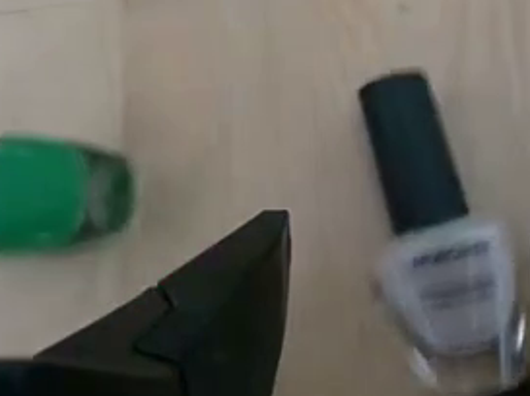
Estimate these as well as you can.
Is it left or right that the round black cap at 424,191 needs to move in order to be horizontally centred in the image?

left

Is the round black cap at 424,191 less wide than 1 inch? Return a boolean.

true

